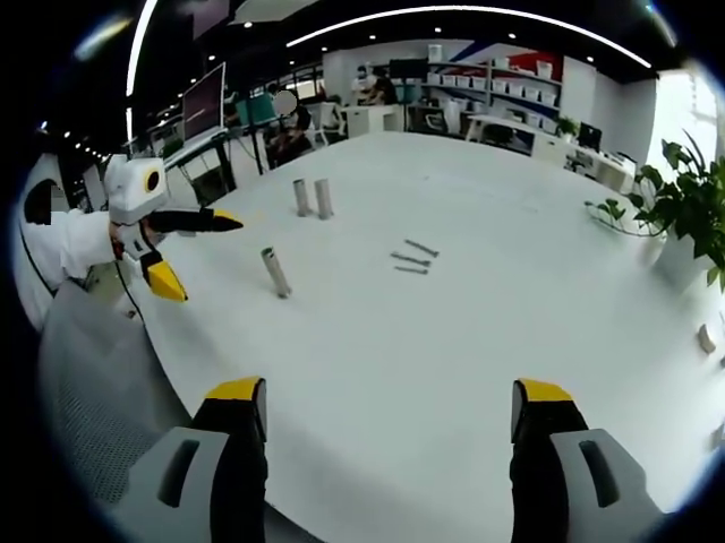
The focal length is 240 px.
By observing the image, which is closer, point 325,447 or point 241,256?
point 325,447

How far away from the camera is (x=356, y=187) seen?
0.479 metres

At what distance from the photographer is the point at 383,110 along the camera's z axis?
2.994 metres

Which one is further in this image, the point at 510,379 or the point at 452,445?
the point at 510,379

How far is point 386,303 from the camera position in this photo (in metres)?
0.247

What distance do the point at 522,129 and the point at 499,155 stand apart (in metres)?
2.226

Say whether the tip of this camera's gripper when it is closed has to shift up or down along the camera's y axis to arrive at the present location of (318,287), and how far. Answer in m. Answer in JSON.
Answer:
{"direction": "up", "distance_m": 0.048}

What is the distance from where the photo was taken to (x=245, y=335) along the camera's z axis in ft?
0.725

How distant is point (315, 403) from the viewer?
0.171m

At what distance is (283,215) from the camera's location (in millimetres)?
409

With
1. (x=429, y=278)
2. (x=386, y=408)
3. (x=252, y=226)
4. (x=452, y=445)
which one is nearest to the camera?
(x=452, y=445)

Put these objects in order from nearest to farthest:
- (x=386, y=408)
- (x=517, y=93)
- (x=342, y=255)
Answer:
(x=386, y=408) → (x=342, y=255) → (x=517, y=93)

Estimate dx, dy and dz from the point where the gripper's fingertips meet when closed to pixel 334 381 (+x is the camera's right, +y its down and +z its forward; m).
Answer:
(-0.039, 0.027, 0.061)

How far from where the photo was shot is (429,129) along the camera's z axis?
3687 mm

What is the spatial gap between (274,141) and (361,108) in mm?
1562

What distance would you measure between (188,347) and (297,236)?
22.6cm

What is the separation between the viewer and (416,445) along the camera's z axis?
144 millimetres

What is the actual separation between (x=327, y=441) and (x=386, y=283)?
0.175 meters

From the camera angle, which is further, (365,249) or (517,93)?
(517,93)

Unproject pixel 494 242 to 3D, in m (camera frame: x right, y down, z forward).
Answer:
(0.171, -0.049, 0.317)

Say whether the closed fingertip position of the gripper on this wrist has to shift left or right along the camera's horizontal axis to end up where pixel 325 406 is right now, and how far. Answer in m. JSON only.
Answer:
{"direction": "left", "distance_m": 0.045}

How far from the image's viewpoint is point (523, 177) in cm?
55.2

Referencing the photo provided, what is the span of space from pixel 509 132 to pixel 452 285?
13.536 feet

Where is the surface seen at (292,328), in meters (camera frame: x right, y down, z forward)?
(-0.085, 0.053, 0.228)

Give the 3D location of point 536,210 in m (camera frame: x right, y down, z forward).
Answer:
(0.324, -0.132, 0.396)

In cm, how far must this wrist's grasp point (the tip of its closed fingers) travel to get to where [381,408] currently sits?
6.0

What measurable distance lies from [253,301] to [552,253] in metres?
0.421
